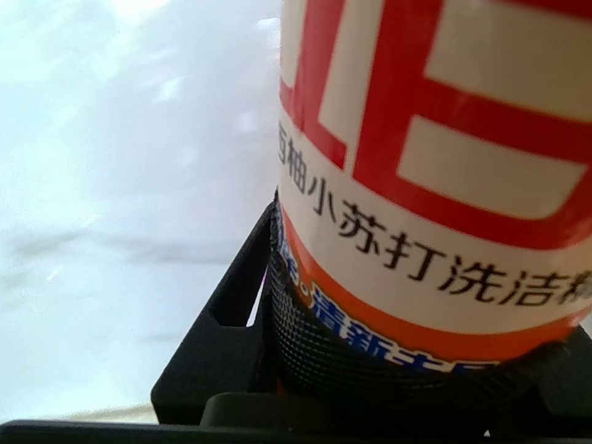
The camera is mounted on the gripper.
What's the z-distance of the detergent bottle located at x=465, y=155 from the camera? Answer in inches. Return JSON. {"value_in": 1.7}
Between the point at x=93, y=412 and the point at x=201, y=203, which is further from where the shot was taken? Return JSON. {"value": "point at x=93, y=412"}
Tell me whether the point at x=5, y=248 is closer to the camera than the point at x=8, y=23. Return JSON. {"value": false}
